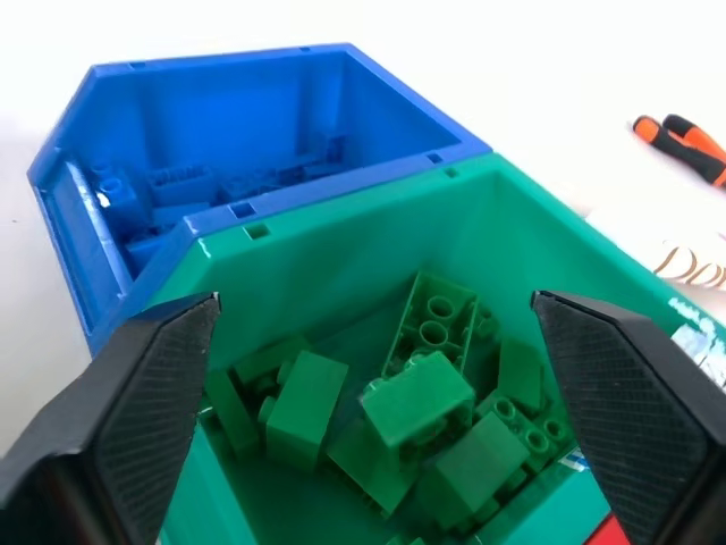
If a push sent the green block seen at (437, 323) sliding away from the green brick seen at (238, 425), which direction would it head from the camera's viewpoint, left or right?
Right

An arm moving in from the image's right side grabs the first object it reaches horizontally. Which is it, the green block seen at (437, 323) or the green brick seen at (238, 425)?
The green block

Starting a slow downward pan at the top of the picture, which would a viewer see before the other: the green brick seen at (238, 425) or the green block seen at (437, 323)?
The green block

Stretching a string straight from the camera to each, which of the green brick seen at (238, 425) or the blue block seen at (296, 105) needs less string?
The green brick

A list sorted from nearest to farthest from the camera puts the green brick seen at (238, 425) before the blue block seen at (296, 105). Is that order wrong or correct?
Correct

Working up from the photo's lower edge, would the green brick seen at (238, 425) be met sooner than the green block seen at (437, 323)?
Yes

